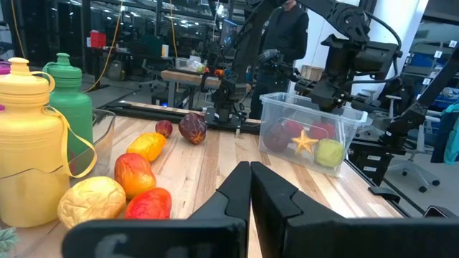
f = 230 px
Imagine looking back at the camera from the far side of the scene. Would the red fruit at (191,125) be on your right or left compared to the yellow-green round fruit at (328,156)?
1) left
2) right
=> 2
Asked which side of the red fruit at (191,125) the yellow-green round fruit at (328,156) is on, which answer would be a lie, left or right?
1) right
2) left
=> 2
